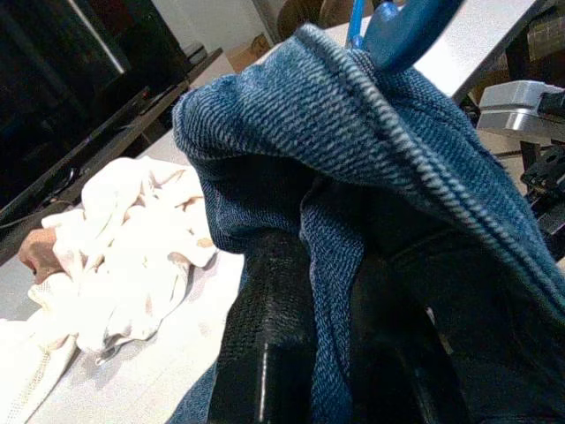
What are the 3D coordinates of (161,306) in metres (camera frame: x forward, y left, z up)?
(0.346, 0.119, -0.087)

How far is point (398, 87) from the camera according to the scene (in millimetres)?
61

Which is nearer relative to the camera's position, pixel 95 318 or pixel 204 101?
pixel 204 101

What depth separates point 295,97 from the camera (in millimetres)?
58

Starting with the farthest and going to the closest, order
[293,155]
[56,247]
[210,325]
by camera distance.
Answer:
[56,247] > [210,325] > [293,155]

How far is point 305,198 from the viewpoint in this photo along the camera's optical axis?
0.262 ft

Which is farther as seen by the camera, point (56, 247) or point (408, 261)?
point (56, 247)

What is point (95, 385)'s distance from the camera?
0.322 metres

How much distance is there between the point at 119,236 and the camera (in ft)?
1.393

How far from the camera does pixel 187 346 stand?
0.303 metres

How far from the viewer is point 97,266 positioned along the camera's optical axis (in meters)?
0.412

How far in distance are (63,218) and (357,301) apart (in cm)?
57.3

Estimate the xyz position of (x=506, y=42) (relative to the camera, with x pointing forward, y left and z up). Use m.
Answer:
(0.451, -0.286, 0.223)

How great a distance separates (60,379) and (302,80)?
413 millimetres

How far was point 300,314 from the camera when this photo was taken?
0.061m

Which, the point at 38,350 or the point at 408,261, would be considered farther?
the point at 38,350

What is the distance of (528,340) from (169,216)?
39.6 centimetres

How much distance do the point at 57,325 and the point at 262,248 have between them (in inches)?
15.85

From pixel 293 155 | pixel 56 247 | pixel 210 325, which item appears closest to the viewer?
pixel 293 155

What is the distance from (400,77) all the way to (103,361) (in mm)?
374

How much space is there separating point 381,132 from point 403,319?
0.032 meters

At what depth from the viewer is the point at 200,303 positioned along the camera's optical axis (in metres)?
0.335

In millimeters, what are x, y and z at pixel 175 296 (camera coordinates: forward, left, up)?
(352, 107, -79)
